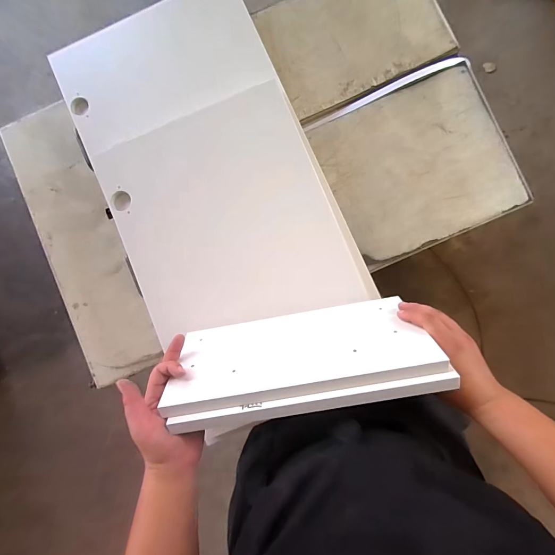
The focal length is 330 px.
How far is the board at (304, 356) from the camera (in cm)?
46.2
